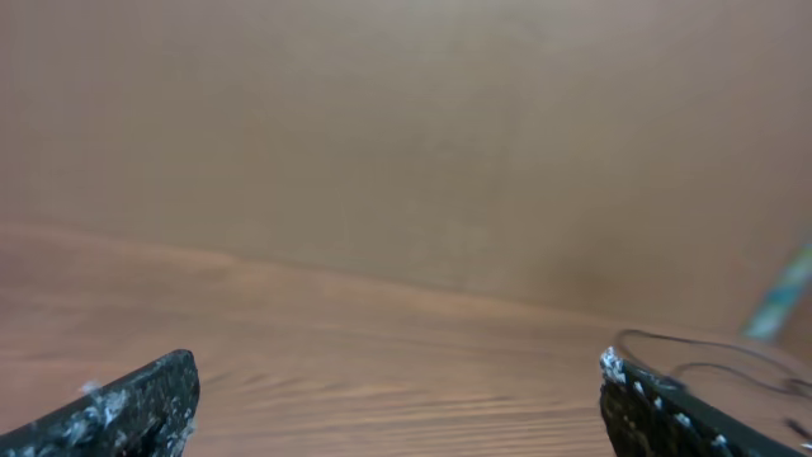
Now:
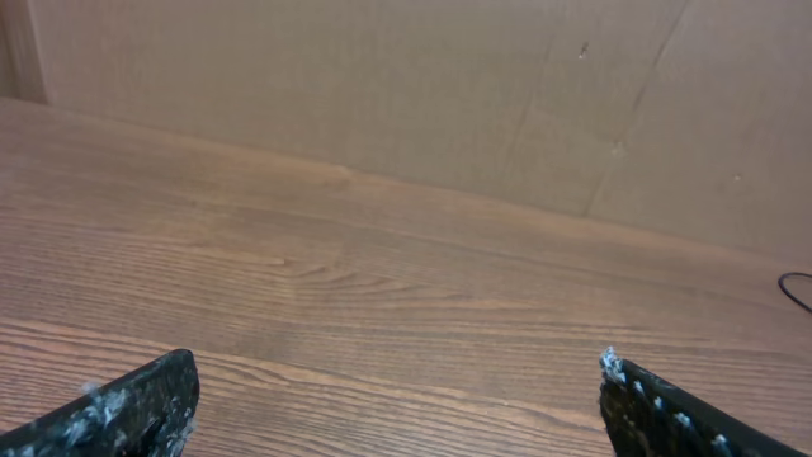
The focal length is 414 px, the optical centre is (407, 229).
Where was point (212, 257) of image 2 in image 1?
[56, 369]
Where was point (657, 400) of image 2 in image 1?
on the gripper
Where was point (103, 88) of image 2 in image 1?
out of view
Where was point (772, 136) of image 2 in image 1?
[597, 219]
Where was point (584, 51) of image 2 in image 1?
[446, 150]
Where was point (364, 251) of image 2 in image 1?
[240, 347]
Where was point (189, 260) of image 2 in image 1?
[24, 378]
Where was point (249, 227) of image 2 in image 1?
[108, 330]
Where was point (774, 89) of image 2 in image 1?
[593, 183]
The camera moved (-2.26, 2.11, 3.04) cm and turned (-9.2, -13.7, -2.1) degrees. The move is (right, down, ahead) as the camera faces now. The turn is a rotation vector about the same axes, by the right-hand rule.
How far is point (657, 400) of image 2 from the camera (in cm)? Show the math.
Same point in image 1: it moves with the camera, so can't triangulate
Estimated depth ≈ 7.7 cm
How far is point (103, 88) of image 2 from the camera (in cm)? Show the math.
Same point in image 1: out of view, so can't triangulate
Estimated depth ≈ 58.1 cm
